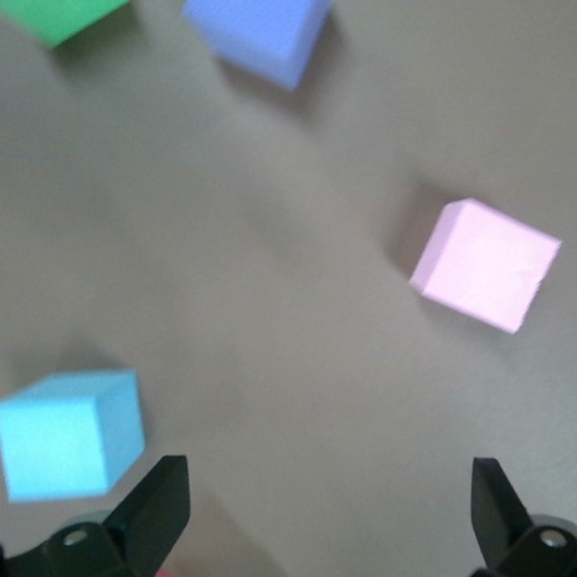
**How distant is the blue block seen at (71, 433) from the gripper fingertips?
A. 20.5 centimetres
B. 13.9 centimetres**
A. 20.5 centimetres

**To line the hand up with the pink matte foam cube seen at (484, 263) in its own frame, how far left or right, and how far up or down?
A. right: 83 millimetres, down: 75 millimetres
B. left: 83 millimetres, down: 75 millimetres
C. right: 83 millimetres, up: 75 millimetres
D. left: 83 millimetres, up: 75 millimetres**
C. right: 83 millimetres, up: 75 millimetres

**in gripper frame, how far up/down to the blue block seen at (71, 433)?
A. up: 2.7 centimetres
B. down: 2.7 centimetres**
B. down: 2.7 centimetres

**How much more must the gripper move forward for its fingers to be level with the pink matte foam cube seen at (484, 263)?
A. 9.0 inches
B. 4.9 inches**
B. 4.9 inches

